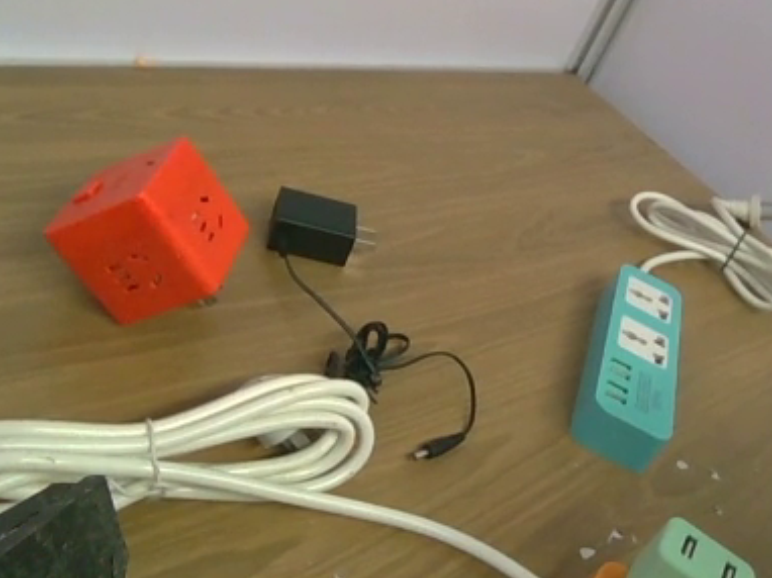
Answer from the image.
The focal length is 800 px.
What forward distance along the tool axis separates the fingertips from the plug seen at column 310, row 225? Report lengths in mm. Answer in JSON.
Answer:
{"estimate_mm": 353}
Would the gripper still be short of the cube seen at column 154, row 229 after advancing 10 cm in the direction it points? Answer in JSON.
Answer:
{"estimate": true}
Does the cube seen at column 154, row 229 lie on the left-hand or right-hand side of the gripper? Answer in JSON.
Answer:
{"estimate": "left"}
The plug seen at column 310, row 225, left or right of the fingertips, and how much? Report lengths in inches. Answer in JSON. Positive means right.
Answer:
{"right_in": -3.8}
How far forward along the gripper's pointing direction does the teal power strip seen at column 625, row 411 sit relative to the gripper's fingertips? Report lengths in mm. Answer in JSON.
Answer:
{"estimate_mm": 285}
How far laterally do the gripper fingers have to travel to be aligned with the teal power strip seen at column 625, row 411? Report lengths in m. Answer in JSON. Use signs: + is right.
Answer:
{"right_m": 0.084}
